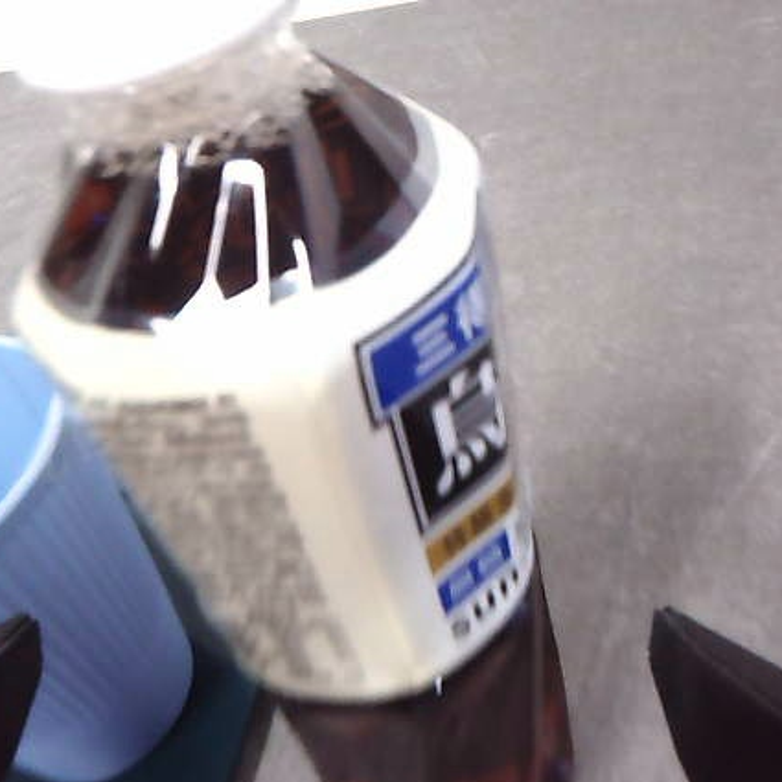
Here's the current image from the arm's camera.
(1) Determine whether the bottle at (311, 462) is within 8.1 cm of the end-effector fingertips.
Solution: yep
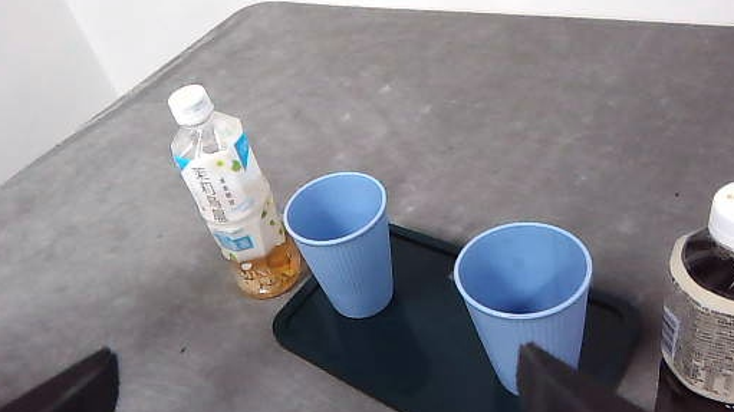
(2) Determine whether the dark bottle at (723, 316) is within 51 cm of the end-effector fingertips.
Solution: yep
